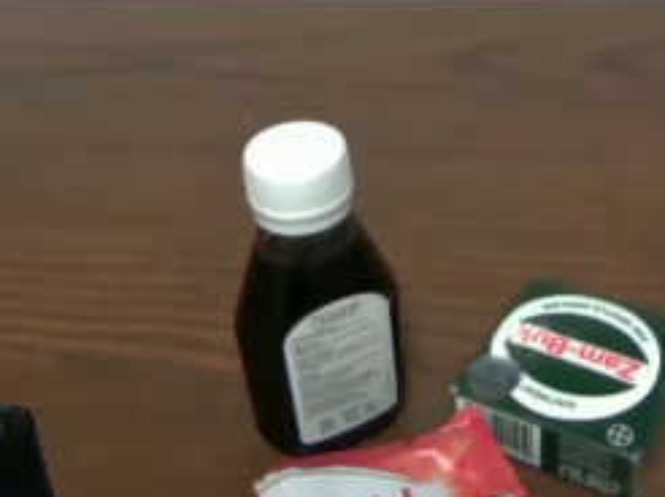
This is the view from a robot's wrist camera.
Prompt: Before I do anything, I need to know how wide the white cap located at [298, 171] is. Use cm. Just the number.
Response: 2.9

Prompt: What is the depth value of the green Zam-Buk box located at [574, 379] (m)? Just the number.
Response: 0.283

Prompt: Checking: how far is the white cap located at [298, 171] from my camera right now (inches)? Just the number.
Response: 9.6

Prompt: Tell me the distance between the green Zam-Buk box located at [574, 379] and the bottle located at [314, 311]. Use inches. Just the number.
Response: 3.5

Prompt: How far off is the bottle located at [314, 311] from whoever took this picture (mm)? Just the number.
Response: 257

